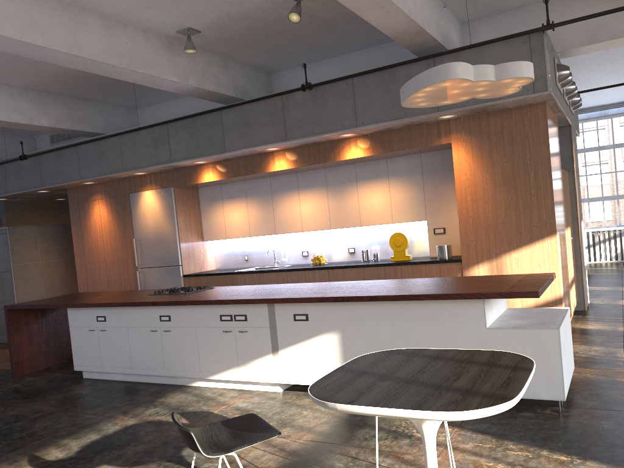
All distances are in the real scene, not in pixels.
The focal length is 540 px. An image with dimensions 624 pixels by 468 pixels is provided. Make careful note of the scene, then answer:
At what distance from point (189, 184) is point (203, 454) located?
673 cm

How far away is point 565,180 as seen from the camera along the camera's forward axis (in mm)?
7335

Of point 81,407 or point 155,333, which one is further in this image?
point 155,333

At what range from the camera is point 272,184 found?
27.2ft

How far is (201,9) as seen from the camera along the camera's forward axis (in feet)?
18.5

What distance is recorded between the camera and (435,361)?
2.37 m

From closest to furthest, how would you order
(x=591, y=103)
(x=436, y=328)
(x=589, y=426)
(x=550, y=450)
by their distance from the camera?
(x=550, y=450) → (x=589, y=426) → (x=436, y=328) → (x=591, y=103)

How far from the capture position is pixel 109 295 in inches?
280

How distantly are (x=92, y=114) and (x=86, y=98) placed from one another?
0.95ft

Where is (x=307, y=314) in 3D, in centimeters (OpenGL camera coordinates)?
(-26, -64, -505)

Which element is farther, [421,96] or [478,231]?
[478,231]

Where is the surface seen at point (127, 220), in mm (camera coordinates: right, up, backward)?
(-3477, 428, -9049)

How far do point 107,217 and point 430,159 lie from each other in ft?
18.5

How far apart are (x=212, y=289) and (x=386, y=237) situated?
102 inches

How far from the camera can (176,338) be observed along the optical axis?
5.85 meters

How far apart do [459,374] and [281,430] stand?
2.53 metres

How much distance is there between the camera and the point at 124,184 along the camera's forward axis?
29.6 ft

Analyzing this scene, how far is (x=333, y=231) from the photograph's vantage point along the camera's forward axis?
8.13 meters

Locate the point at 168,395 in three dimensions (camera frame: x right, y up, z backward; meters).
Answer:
(-1.73, -1.55, -5.60)

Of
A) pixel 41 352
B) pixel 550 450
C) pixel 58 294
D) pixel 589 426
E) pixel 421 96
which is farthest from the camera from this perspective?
pixel 58 294

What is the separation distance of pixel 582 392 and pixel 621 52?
673 cm

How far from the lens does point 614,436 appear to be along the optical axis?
3618 mm

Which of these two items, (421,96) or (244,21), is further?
(244,21)
